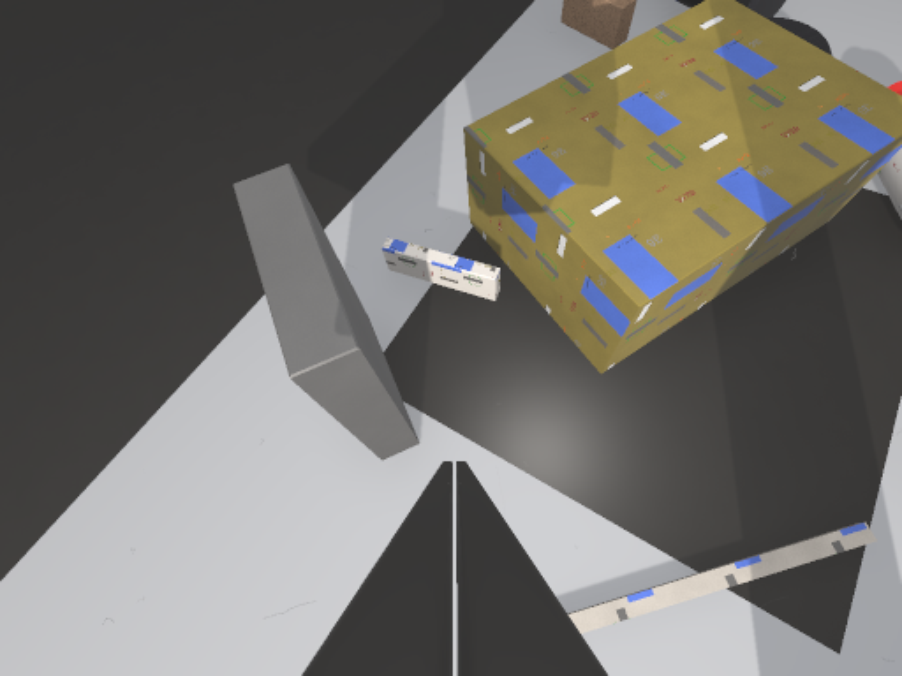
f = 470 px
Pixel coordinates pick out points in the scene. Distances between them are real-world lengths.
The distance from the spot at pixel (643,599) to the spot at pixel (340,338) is 22 cm.
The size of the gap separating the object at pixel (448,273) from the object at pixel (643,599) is 20 cm.
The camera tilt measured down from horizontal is 64°.
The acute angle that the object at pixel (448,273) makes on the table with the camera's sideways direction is 21°.
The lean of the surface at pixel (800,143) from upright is 90°.
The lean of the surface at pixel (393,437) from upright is 0°.
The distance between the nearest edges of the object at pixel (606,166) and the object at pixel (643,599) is 13 cm.
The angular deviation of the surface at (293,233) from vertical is 90°.
